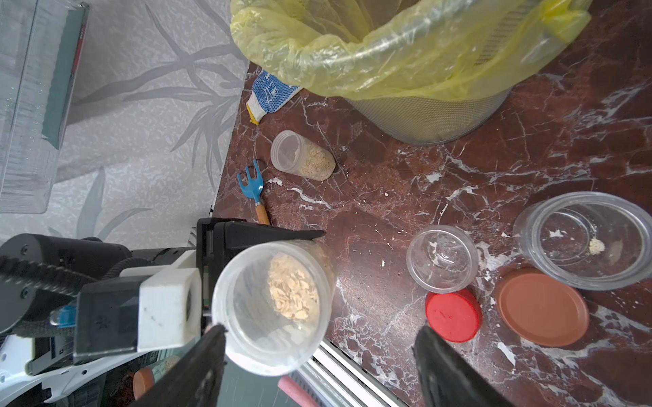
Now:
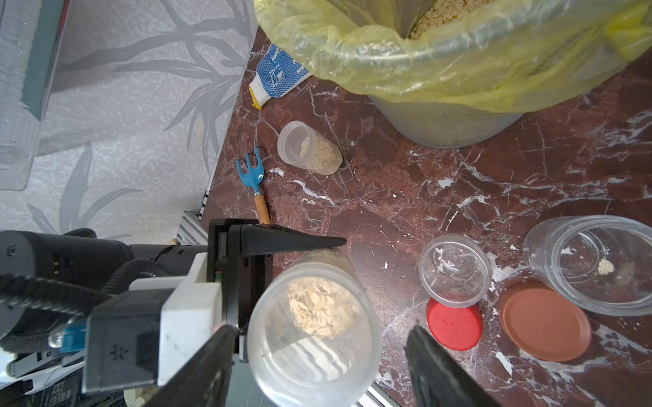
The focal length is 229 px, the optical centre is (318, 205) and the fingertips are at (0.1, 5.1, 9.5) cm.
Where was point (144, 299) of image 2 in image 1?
[128, 279]
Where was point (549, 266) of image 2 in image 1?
[531, 246]
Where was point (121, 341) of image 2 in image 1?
[105, 313]
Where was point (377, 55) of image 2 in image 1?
[327, 59]
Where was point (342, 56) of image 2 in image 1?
[301, 63]
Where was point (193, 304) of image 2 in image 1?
[168, 281]
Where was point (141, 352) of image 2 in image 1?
[122, 322]
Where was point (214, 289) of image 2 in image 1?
[190, 271]
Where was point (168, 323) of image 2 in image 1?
[145, 297]
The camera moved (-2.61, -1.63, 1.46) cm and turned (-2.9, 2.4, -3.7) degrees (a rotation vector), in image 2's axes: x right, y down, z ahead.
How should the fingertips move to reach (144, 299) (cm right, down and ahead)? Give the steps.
Same point in image 1: (128, 279)
Lens distortion: small
Without the rotation = (128, 279) rotated by (2.9, -2.4, 3.7) degrees = (110, 256)
Disparity in y = 256 − 299 = -43 px
Pixels from centre = 256 − 205 = 51 px
Depth = (focal length × move down − pixels from centre × move ahead) / disparity = (229 × (-1.63) − 51 × 1.46) / (-43) = (-373.27 − 74.46) / (-43) = -447.73 / (-43) = 10.4 cm
Right of the camera ≈ -7.9 cm
Down from the camera ≈ 4.0 cm
Offset = (right, down, depth) − fingertips = (-7.9, 4.0, 10.4) − (0.1, 5.1, 9.5) = (-8.0, -1.1, 0.9) cm
If I closed now, would that point be between the fingertips? no
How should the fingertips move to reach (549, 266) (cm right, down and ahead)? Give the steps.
Same point in image 1: (531, 246)
Lens distortion: small
Without the rotation = (531, 246) rotated by (2.9, -2.4, 3.7) degrees = (509, 246)
Disparity in x = 509 − 549 = -40 px
Pixels from centre = 509 − 318 = 191 px
Depth = (focal length × move right − pixels from centre × move ahead) / disparity = (229 × (-2.61) − 191 × 1.46) / (-40) = (-597.69 − 278.86) / (-40) = -876.55 / (-40) = 21.9 cm
Right of the camera ≈ 22.2 cm
Down from the camera ≈ 5.5 cm
Offset = (right, down, depth) − fingertips = (22.2, 5.5, 21.9) − (0.1, 5.1, 9.5) = (22.1, 0.4, 12.4) cm
If I closed now, would that point be between the fingertips? no
